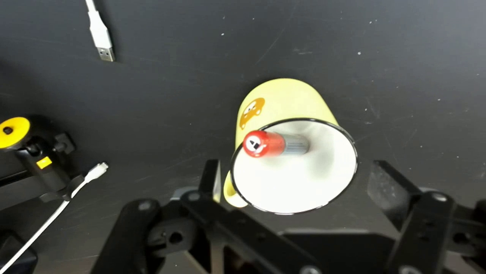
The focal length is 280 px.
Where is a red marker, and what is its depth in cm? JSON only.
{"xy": [265, 144], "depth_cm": 17.0}
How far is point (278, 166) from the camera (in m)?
0.211
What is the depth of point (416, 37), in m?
0.240
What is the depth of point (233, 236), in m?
0.085
